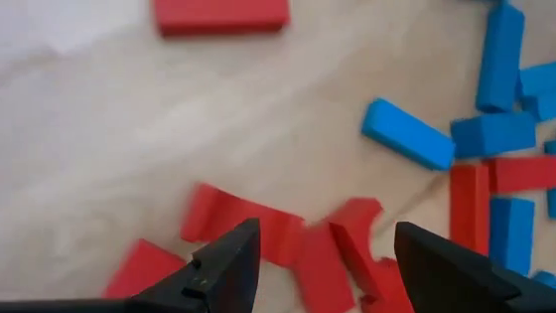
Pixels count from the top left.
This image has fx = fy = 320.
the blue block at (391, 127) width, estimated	2.8 cm
